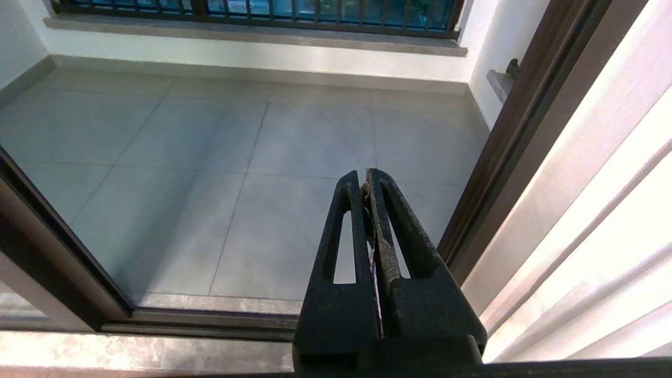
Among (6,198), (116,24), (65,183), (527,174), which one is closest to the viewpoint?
(527,174)

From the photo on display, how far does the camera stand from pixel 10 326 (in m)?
0.97

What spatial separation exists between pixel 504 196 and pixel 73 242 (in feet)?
3.05

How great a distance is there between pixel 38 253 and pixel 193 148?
34.61 inches

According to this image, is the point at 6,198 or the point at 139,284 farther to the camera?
the point at 139,284

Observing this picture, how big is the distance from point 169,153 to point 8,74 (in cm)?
106.8

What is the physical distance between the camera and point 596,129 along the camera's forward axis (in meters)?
0.38

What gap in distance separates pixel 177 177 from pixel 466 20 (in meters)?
1.75

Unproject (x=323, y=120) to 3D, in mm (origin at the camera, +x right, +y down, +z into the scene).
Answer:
(-75, -364, 1789)

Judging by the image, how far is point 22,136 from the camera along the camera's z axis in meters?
1.58

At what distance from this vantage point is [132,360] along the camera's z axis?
0.93m

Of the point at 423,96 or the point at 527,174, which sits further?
the point at 423,96

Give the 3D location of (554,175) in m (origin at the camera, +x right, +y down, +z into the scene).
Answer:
(0.294, -0.018, 0.448)

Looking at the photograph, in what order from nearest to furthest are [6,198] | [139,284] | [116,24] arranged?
[6,198] < [139,284] < [116,24]

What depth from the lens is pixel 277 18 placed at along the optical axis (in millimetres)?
1937

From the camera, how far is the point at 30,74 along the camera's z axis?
185.8cm

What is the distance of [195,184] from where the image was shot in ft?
4.71

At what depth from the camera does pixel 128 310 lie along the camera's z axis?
1.01 m

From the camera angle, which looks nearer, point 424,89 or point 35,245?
point 35,245

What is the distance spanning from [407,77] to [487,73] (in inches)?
18.09

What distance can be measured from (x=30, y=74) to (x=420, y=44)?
2.21 metres

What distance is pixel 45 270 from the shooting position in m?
0.81

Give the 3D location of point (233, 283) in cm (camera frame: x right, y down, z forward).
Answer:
(-35.3, 32.5, 114.1)
